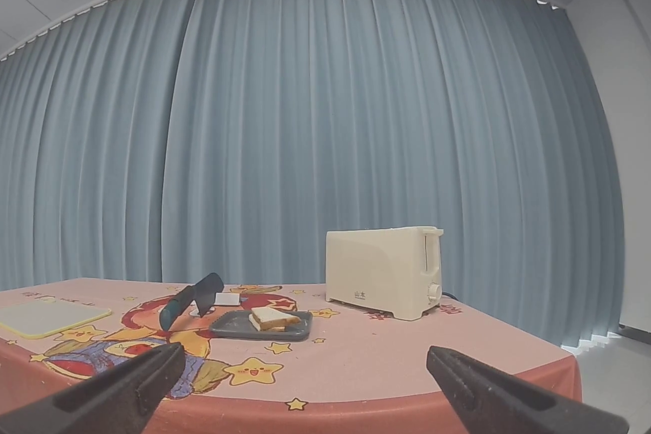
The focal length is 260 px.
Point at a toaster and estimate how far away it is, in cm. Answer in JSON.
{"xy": [386, 270], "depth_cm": 44.8}
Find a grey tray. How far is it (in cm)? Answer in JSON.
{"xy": [229, 326], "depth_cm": 39.2}
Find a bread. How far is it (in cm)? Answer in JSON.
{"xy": [266, 318], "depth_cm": 38.4}
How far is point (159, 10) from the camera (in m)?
1.37
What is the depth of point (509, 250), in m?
1.24
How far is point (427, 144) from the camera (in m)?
1.25
